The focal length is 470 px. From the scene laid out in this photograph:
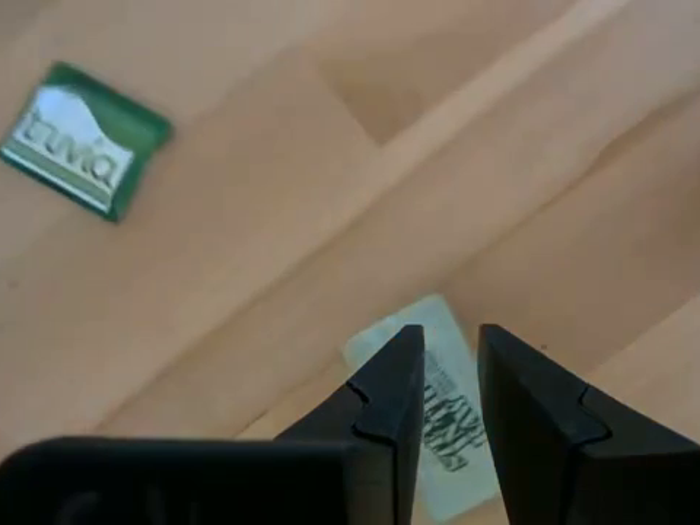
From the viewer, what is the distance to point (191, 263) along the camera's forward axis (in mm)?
158

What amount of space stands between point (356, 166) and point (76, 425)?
12.3cm

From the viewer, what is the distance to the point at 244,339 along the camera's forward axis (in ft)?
0.500

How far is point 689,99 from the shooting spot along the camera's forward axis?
135mm

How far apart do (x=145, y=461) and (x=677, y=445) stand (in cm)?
5.7

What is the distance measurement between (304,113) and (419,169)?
4.3 centimetres

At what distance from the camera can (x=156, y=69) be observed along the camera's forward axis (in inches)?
6.63

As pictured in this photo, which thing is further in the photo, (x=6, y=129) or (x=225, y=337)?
(x=6, y=129)

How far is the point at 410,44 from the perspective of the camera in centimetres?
15.3

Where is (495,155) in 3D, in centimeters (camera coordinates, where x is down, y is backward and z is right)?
(-3.4, -14.4, 4.6)

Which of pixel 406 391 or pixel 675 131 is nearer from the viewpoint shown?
pixel 406 391

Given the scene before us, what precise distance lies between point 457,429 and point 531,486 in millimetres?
69

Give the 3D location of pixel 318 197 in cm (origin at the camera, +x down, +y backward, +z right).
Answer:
(-2.1, -15.3, -1.0)

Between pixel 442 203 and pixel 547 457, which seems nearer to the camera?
pixel 547 457

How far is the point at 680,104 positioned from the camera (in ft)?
0.445

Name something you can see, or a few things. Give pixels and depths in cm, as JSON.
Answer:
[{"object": "green Truvia sachet", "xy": [80, 137], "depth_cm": 17.0}, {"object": "pale sachet", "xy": [436, 409], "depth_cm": 13.7}]

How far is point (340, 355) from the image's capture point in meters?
0.147

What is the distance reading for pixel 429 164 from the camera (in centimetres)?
14.8
